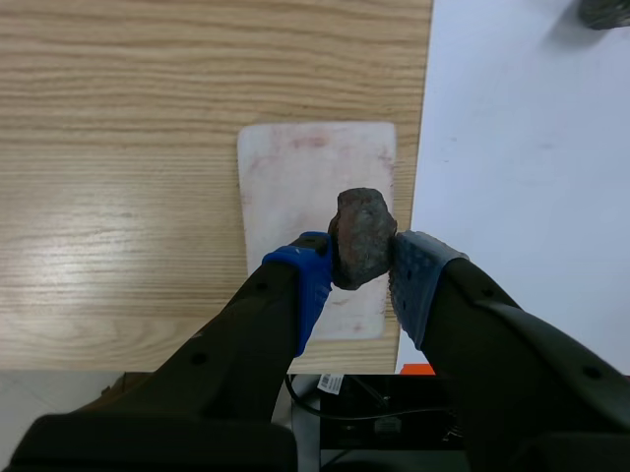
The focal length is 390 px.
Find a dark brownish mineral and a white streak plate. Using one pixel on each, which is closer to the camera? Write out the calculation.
Dark brownish mineral: at (362, 229), depth ≈ 12.6 cm
White streak plate: at (295, 176), depth ≈ 15.1 cm
Depths: 12.6 < 15.1
Closer to the camera: dark brownish mineral
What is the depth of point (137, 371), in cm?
20.4
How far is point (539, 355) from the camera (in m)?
0.07
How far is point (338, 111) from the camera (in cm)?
15.4
